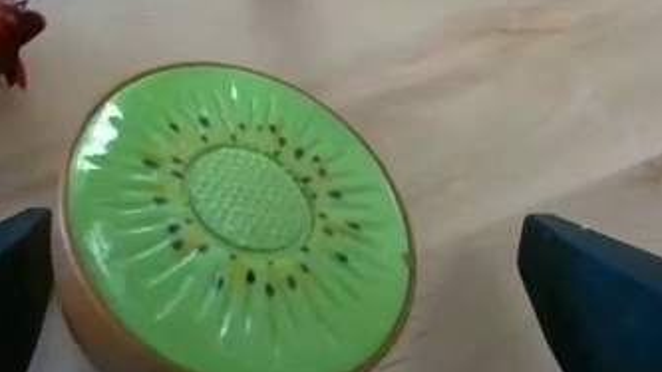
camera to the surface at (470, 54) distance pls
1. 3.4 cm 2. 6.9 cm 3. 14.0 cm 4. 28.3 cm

3

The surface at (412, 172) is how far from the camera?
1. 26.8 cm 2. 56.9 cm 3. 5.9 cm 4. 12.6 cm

4

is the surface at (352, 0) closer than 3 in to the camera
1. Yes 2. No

2

